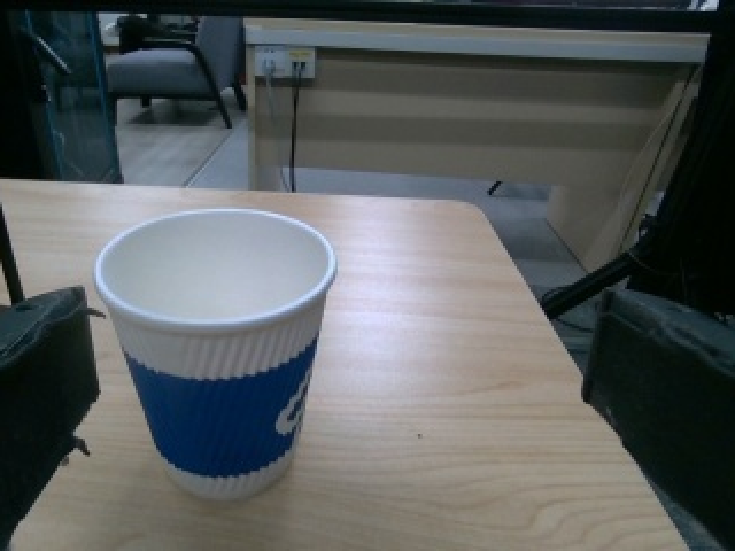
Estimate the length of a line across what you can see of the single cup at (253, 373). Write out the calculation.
Actual span ≈ 10.6 cm
Opposite edges: (193, 211), (288, 465)
Apparent span = √((288 - 193)² + (465 - 211)²) = 271 px
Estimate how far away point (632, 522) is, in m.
0.19
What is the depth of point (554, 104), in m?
1.40
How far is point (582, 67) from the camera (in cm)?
134.2
